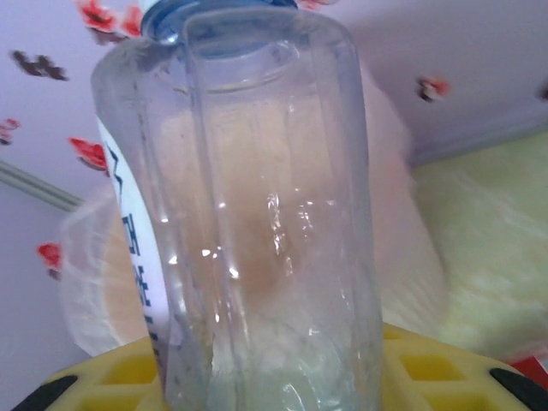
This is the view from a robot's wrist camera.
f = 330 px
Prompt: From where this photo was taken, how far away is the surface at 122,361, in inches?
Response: 2.8 in

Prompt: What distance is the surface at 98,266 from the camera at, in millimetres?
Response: 288 mm

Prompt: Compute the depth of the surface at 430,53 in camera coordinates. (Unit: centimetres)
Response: 38.8 cm

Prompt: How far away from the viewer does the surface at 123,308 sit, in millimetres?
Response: 262 mm

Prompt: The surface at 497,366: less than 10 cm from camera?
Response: yes

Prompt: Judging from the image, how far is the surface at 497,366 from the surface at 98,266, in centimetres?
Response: 30.0 cm

